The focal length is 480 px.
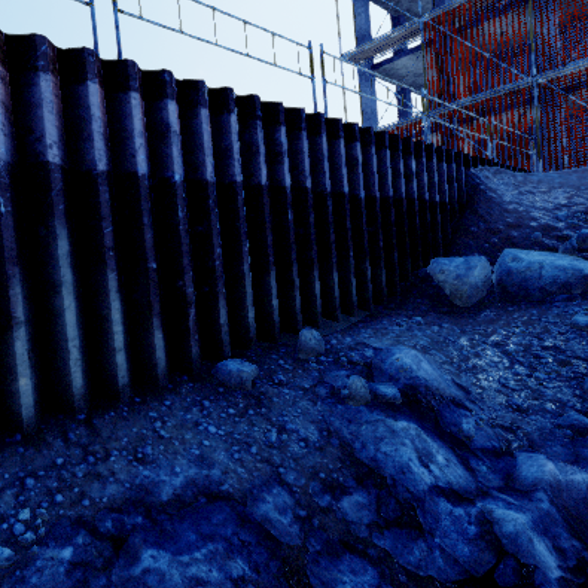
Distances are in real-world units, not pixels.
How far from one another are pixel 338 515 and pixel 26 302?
338 centimetres

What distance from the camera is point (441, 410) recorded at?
18.4 feet

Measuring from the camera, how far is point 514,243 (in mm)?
10883

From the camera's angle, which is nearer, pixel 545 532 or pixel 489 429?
pixel 545 532

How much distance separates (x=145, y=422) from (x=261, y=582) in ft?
6.18

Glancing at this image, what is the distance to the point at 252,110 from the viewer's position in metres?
6.56

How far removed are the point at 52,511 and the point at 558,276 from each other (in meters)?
8.43

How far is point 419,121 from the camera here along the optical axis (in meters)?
22.0

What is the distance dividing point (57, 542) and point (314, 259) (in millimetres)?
5223

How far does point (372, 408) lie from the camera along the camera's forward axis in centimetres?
530

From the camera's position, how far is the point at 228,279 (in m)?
6.23

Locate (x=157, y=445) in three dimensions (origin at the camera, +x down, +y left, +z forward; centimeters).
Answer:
(144, 131, 435)

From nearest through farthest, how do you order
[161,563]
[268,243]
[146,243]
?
[161,563] < [146,243] < [268,243]

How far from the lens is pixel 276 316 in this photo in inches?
265

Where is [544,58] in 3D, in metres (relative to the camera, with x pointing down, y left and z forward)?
(-8.54, -8.86, 18.98)

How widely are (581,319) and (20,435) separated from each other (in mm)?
7370

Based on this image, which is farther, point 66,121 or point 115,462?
point 66,121

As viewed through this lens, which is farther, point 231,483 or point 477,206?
point 477,206

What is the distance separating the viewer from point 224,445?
4558 mm

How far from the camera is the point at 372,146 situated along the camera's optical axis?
29.2 feet

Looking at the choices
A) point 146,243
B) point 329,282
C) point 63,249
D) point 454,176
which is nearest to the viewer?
point 63,249

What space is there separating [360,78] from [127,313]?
2419 cm

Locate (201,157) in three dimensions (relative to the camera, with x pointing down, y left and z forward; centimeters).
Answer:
(-170, 118, 581)
